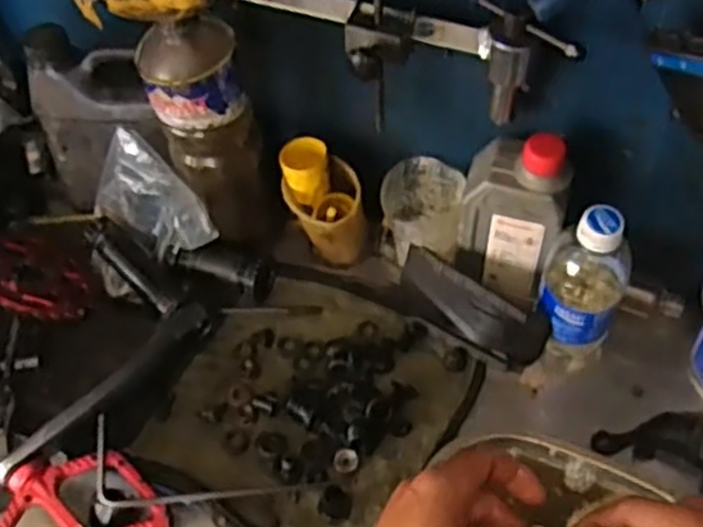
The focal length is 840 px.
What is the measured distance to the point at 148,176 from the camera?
2.379 ft

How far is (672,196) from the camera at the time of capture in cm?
69.7

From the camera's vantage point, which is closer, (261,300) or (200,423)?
(200,423)

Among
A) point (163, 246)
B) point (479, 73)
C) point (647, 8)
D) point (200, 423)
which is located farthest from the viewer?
point (163, 246)

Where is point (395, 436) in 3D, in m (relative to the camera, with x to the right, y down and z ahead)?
(0.035, 0.137, 0.668)

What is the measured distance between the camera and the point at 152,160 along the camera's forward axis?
720mm

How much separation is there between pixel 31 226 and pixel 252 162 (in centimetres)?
24.6

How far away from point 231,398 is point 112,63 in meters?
0.29

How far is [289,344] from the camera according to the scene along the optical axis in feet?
2.37

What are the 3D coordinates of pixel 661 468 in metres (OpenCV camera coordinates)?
(0.241, 0.160, 0.650)

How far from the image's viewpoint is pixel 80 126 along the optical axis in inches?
28.53

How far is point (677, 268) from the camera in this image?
2.336 feet

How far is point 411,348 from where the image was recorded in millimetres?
714

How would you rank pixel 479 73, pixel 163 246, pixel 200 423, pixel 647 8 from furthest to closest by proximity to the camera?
1. pixel 163 246
2. pixel 200 423
3. pixel 479 73
4. pixel 647 8

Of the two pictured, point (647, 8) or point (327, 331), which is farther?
point (327, 331)

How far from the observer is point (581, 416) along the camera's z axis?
694mm

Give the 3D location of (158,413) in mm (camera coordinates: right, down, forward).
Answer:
(-157, 122, 693)

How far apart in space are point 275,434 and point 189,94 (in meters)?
0.27

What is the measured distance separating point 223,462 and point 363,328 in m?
0.16

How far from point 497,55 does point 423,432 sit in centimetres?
30.0

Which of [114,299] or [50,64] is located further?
[114,299]

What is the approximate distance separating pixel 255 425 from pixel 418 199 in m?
0.24

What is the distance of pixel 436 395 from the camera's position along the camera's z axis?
2.262 ft
